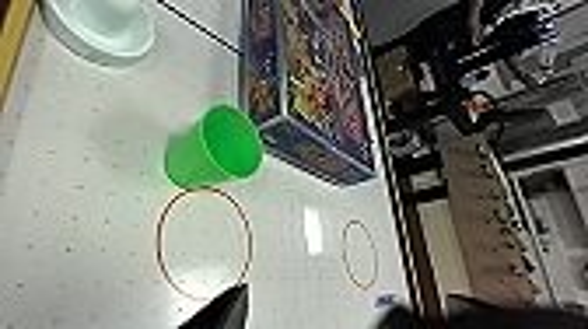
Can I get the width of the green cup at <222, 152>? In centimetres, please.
Approx. 9.9 cm
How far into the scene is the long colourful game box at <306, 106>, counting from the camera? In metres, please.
Approx. 0.446 m
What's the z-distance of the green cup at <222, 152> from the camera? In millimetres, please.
Approx. 368 mm
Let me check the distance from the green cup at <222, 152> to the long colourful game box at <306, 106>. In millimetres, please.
Approx. 144 mm
